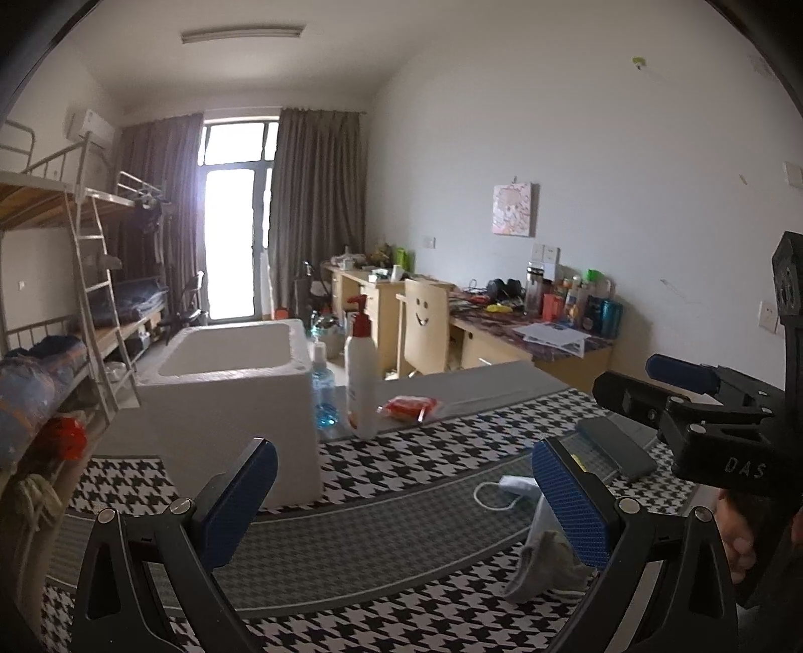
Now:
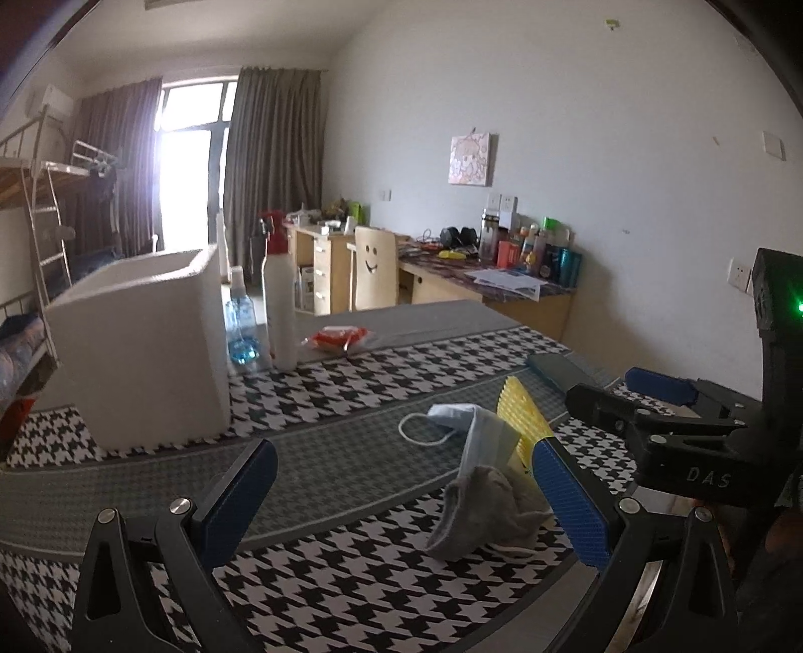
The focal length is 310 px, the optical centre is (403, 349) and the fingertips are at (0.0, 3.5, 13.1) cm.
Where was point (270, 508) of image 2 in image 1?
[371, 567]
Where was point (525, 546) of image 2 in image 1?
[578, 589]
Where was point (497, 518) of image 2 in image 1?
[559, 570]
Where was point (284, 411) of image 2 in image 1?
[372, 480]
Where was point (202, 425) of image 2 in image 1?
[296, 493]
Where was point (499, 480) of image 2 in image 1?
[562, 542]
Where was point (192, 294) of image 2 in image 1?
[301, 386]
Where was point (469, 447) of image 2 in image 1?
[539, 516]
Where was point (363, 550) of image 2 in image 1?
[452, 598]
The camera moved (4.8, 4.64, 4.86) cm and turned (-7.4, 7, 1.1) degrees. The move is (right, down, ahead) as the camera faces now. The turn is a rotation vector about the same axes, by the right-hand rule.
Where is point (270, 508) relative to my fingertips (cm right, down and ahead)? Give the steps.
Same point in image 1: (371, 567)
Lens distortion: too large to triangulate
Depth ≈ 20.1 cm
Right of the camera ≈ -10.3 cm
Down from the camera ≈ 12.2 cm
From the fingertips = (right, down, depth) − fingertips = (-10.3, 12.2, 20.1) − (0.0, 3.5, 13.1) = (-10.3, 8.7, 7.0) cm
If I closed now, would that point be between the fingertips? no
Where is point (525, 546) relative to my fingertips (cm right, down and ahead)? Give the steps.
Same point in image 1: (578, 589)
Lens distortion: too large to triangulate
Depth ≈ 17.2 cm
Right of the camera ≈ 8.5 cm
Down from the camera ≈ 13.7 cm
From the fingertips = (right, down, depth) − fingertips = (8.5, 13.7, 17.2) − (0.0, 3.5, 13.1) = (8.5, 10.2, 4.1) cm
If I closed now, would that point be between the fingertips? no
